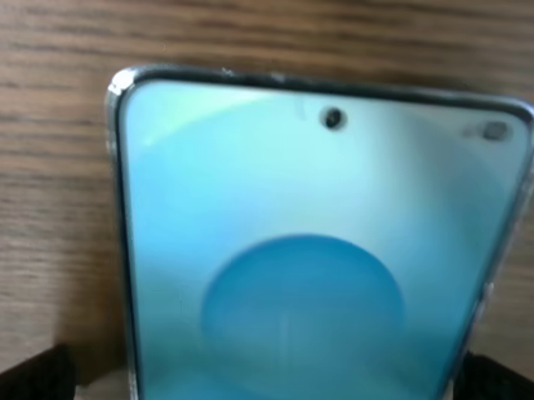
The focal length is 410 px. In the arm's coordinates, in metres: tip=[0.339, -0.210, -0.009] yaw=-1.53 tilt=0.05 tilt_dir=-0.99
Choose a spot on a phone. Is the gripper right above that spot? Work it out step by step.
Phone: pixel (323, 196)
Spot straight below the gripper: (268, 373)
Error right in the picture ≈ 0.010 m
Error up in the picture ≈ 0.046 m
Picture right, in the arm's axes = (cos(yaw), sin(yaw)) = (cos(-1.53), sin(-1.53)) = (0.041, -0.999)
Picture up, in the arm's axes = (-sin(yaw), cos(yaw)) = (0.999, 0.041)
Move = error right × picture right + error up × picture up = 0.010 × (0.041, -0.999) + 0.046 × (0.999, 0.041) = (0.046, -0.008) m
New position = tip + move = (0.339, -0.210) + (0.046, -0.008) = (0.385, -0.218) m
Distance to move = √(0.046² + (-0.008)²) = 0.047 m
Lined up (within 0.02 m)? 0.047 ≥ 0.02, so no
